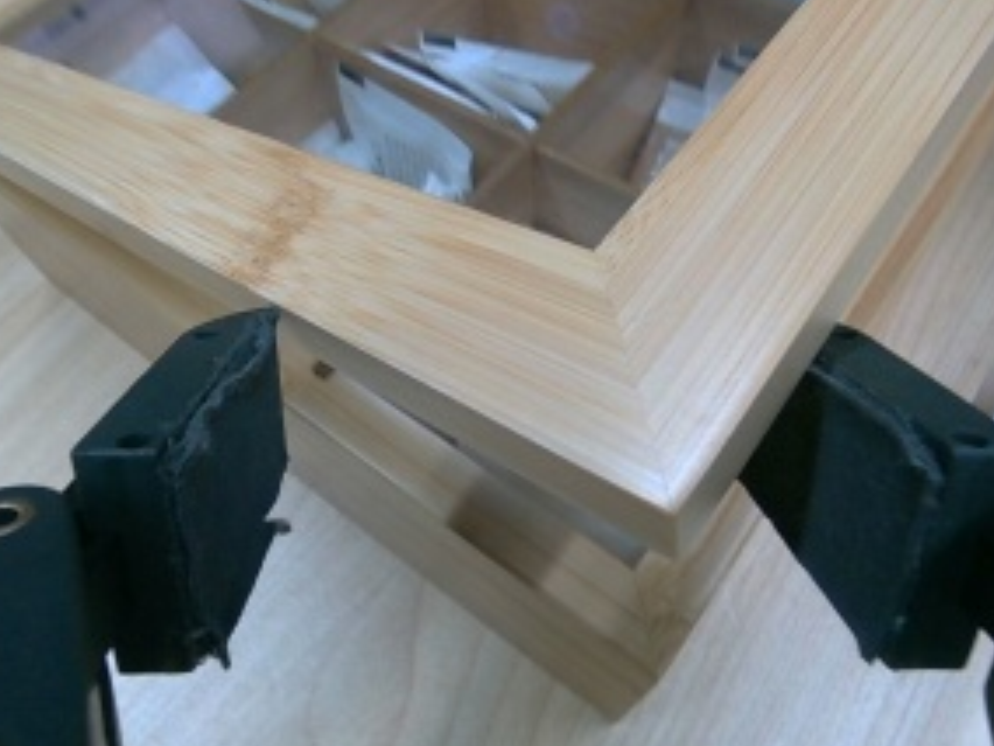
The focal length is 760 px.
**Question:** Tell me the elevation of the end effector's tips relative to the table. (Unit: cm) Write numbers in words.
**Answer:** Ten centimetres.

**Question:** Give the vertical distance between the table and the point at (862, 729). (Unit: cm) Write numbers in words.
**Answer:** Zero centimetres.

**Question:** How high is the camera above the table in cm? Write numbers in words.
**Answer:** Twenty centimetres.

